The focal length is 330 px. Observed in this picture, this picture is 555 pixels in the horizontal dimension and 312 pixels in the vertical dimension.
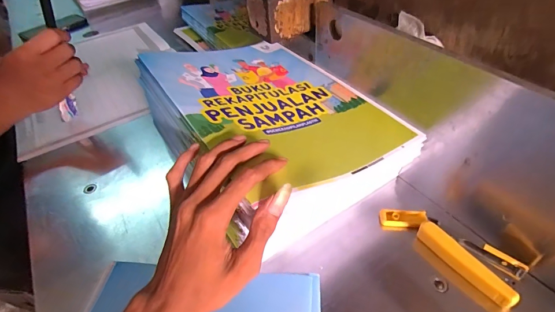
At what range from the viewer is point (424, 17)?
35.4 cm

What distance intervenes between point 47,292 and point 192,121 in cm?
23.3

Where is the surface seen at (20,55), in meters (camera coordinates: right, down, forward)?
(-0.366, -0.144, 0.469)

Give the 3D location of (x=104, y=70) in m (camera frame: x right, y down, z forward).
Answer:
(-0.388, -0.193, 0.740)

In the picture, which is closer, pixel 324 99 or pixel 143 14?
pixel 324 99

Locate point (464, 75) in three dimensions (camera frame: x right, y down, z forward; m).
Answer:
(0.172, -0.074, 0.303)

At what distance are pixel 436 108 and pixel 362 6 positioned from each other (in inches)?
6.78

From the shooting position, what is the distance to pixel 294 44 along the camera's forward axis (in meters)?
0.554

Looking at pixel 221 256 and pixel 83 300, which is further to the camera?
pixel 83 300

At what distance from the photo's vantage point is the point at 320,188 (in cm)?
37.7

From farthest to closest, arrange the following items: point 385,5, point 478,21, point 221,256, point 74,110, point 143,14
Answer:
point 143,14
point 74,110
point 385,5
point 478,21
point 221,256

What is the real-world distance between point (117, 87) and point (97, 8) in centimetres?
47.6

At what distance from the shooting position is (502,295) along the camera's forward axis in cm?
30.2

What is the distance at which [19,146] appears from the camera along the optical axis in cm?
54.4

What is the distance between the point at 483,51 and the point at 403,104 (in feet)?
0.310

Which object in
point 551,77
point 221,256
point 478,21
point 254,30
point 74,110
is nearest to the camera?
point 221,256

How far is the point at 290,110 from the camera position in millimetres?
403

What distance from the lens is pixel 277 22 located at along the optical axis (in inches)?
16.97

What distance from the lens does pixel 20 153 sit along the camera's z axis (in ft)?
1.740

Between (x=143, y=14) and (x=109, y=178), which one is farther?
(x=143, y=14)

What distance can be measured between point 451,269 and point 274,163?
0.221m

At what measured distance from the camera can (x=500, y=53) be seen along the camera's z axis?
0.303m

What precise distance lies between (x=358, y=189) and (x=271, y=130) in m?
0.133
